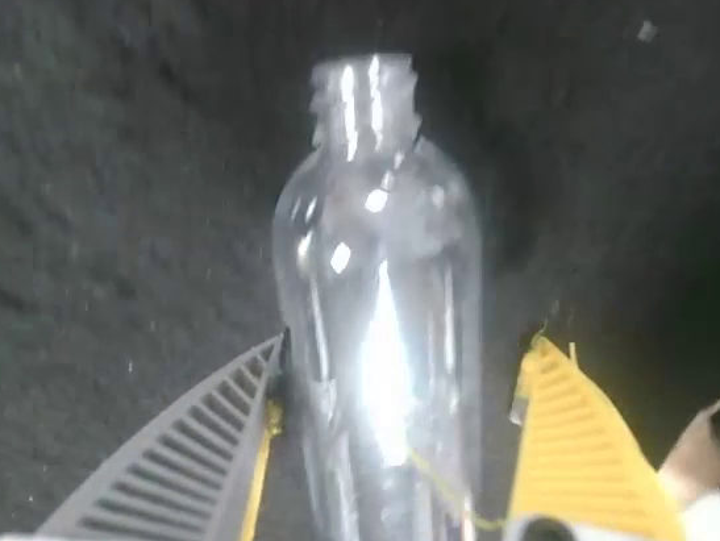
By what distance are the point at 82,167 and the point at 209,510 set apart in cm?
9.9

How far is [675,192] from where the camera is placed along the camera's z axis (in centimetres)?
14.1

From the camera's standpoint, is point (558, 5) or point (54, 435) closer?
point (558, 5)

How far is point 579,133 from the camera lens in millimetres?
137

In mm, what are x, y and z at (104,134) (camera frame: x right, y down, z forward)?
(-62, -33, 147)

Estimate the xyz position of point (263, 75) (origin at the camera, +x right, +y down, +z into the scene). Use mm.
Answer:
(-22, -45, 138)

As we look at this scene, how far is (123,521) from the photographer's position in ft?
0.267

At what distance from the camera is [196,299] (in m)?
0.161

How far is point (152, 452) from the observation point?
94mm

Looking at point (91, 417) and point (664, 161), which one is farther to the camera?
point (91, 417)

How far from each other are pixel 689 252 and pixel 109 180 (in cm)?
14.4

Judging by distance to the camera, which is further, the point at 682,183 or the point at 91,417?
the point at 91,417

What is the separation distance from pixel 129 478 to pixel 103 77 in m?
0.097

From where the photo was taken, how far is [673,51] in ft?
0.425

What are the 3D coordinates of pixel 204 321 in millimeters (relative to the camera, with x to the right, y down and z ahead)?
(-43, 14, 164)

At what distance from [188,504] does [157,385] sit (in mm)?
90

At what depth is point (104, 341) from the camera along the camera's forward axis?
16.9cm

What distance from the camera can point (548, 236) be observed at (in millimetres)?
147

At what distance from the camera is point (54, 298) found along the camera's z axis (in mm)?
165

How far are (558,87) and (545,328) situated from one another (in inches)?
2.37

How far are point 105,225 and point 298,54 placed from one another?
0.220ft
